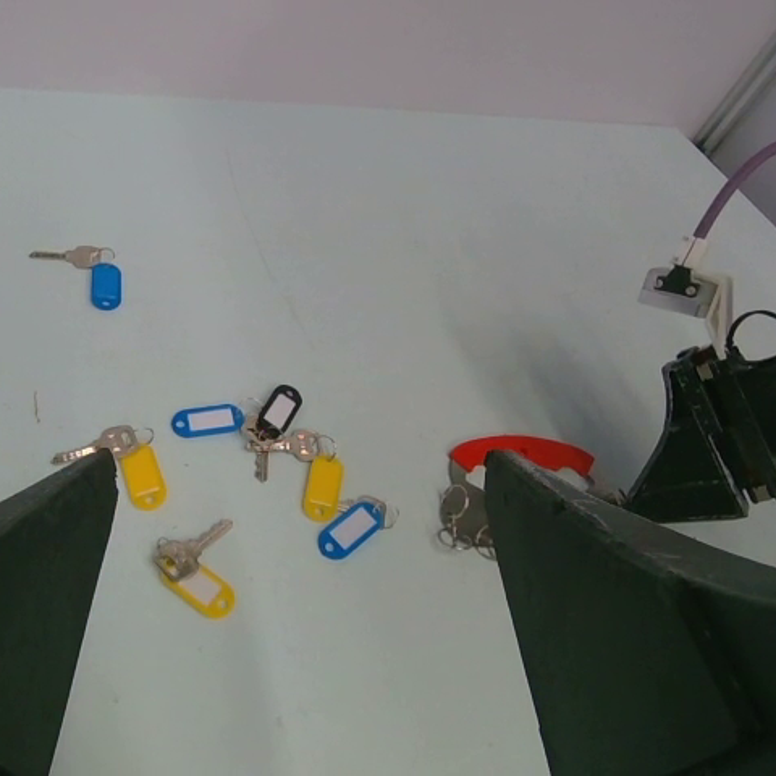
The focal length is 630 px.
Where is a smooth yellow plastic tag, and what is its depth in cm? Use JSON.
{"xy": [322, 493], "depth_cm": 41.1}
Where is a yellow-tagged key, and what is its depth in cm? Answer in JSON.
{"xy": [204, 589], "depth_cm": 36.2}
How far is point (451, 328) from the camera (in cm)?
53.6
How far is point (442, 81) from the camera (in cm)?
71.8
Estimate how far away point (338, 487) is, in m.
0.42
